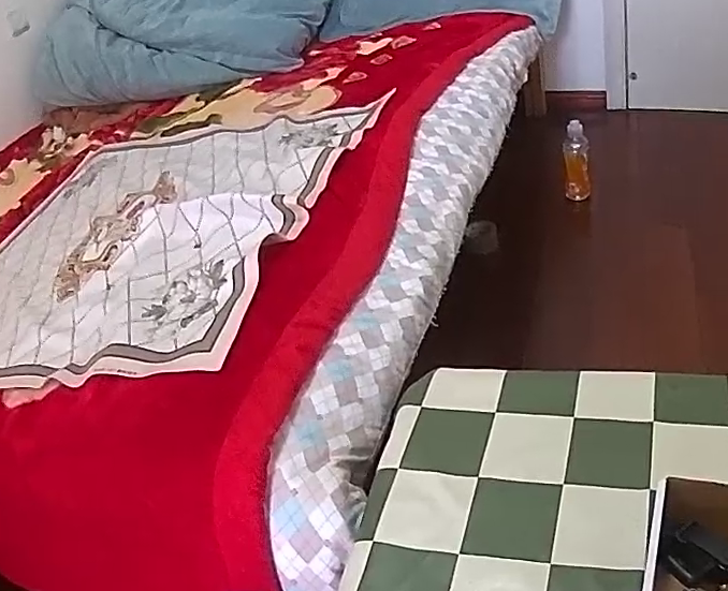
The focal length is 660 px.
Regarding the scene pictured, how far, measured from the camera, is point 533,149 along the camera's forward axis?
2146 millimetres

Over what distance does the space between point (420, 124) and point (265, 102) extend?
569mm

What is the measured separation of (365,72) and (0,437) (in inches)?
47.82

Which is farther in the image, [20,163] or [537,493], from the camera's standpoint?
[20,163]

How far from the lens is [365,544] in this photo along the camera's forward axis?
1.765ft

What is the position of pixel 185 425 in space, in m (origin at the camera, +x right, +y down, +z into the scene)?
(-0.182, 0.121, 0.634)

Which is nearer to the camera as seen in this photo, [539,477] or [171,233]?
[539,477]

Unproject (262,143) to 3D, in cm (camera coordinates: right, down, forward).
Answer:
(-21.2, -30.4, 129.0)

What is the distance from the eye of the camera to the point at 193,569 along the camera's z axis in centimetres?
61.6

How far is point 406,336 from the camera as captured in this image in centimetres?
79.1

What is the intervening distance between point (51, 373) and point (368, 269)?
0.438m

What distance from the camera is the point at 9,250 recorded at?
51.75 inches

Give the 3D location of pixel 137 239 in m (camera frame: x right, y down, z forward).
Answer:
(-0.385, -0.103, 1.068)

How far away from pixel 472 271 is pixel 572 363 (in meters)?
0.422

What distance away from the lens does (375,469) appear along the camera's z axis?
26.35 inches

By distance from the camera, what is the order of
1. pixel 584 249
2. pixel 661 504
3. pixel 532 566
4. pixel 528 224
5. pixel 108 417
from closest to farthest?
pixel 661 504, pixel 532 566, pixel 108 417, pixel 584 249, pixel 528 224

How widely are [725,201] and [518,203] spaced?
604 mm

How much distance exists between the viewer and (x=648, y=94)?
2257mm

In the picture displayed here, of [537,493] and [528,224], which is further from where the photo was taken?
[528,224]

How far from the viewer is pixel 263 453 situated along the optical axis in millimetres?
593

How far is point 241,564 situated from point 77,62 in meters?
1.850

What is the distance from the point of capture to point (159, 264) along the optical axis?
0.982m

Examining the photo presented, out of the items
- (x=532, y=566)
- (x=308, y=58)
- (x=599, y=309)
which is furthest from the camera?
(x=308, y=58)
